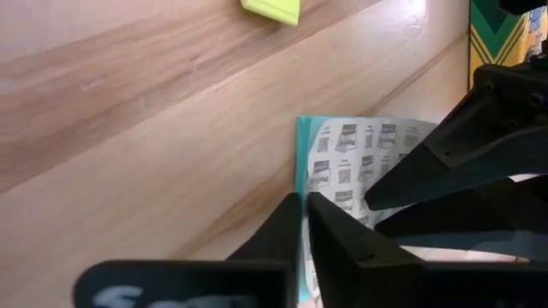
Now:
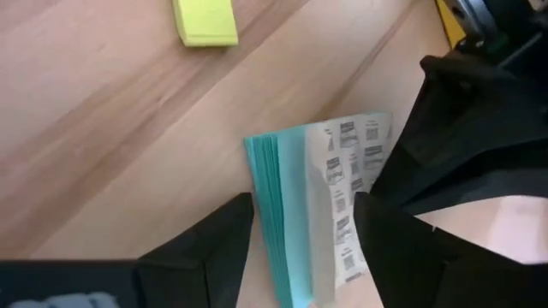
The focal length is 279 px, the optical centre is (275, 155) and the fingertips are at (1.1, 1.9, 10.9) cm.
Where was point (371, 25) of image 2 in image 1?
[414, 52]
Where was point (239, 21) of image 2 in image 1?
[302, 2]
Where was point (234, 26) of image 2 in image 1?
[298, 4]
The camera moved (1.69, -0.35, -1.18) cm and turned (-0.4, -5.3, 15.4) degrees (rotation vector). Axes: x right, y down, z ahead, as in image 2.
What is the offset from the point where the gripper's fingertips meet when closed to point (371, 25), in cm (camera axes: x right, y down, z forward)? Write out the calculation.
In image 1: (414, 52)
Lens distortion: small
Without the rotation = (414, 52) rotated by (0.4, 5.3, -15.4) degrees = (413, 6)
Disparity in x = 413 - 371 = 42 px
Pixels from centre = 413 - 275 = 138 px
Depth = (focal length * move right - pixels from centre * move ahead) / disparity = (279 * 1.69 - 138 * (-1.18)) / 42 = (471.51 - (-162.84)) / 42 = 634.35 / 42 = 15.1 cm
Right of the camera = (x - centre x) * depth / focal length = (371 - 275) * 15.1 / 279 = 5.2 cm
Down from the camera = (y - centre y) * depth / focal length = (25 - 155) * 15.1 / 279 = -7.0 cm
From the fingertips = (right, down, depth) - fingertips = (5.2, -7.0, 15.1) - (1.1, 1.9, 10.9) = (4.1, -8.9, 4.2) cm
Would the fingertips close on that exact spot? no
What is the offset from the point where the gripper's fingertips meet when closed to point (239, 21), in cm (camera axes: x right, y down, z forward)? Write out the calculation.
In image 1: (302, 2)
Lens distortion: small
Without the rotation = (302, 2) rotated by (0.4, 5.3, -15.4) degrees = (286, -7)
Disparity in x = 286 - 239 = 47 px
Pixels from centre = 286 - 275 = 11 px
Depth = (focal length * move right - pixels from centre * move ahead) / disparity = (279 * 1.69 - 11 * (-1.18)) / 47 = (471.51 - (-12.98)) / 47 = 484.49 / 47 = 10.3 cm
Right of the camera = (x - centre x) * depth / focal length = (239 - 275) * 10.3 / 279 = -1.3 cm
Down from the camera = (y - centre y) * depth / focal length = (21 - 155) * 10.3 / 279 = -4.9 cm
From the fingertips = (right, down, depth) - fingertips = (-1.3, -4.9, 10.3) - (1.1, 1.9, 10.9) = (-2.4, -6.8, -0.6) cm
Would the fingertips close on that exact spot? no
